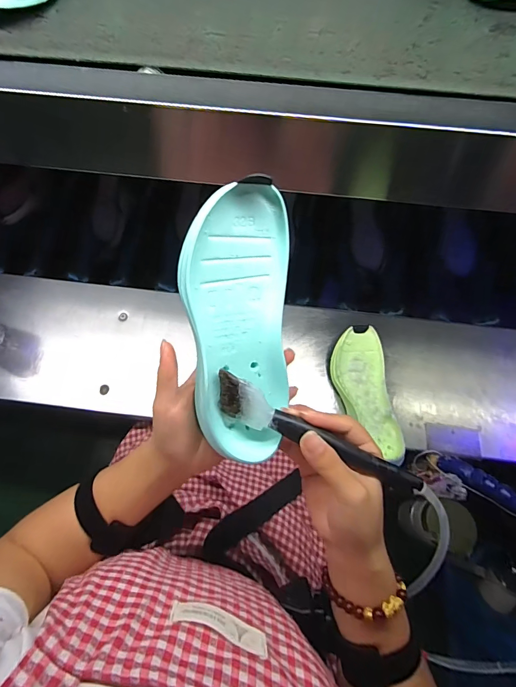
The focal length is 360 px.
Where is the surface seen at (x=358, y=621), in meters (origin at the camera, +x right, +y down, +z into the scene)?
(0.073, 0.212, 0.322)

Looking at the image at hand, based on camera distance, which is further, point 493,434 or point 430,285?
point 430,285

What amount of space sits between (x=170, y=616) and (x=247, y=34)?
20.05 inches

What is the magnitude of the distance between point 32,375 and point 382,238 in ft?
2.515

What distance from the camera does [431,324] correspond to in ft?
2.417

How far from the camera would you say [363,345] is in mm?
674

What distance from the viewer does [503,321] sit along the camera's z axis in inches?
32.58

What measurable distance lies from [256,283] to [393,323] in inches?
19.78

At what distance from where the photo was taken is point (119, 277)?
74.8 centimetres

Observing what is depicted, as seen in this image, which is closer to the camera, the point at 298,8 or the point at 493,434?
the point at 298,8

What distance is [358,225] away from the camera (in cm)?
80.0

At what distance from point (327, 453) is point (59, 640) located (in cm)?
19.6

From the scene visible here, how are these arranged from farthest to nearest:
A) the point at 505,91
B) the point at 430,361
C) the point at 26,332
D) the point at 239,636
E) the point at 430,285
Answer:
the point at 430,285 → the point at 430,361 → the point at 26,332 → the point at 505,91 → the point at 239,636

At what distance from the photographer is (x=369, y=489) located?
29.8 cm

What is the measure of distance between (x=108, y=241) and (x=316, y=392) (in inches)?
20.80

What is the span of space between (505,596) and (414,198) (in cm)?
103.6

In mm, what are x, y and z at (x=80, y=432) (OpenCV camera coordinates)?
(-518, 249, 1025)

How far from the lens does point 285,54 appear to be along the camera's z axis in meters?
0.335

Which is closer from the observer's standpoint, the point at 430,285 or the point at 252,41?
the point at 252,41

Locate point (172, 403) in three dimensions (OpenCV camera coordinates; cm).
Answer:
(-7.0, 4.5, 28.8)

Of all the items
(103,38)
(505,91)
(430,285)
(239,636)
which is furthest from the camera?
(430,285)

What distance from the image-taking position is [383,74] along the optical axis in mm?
337

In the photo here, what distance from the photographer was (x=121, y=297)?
0.660 metres
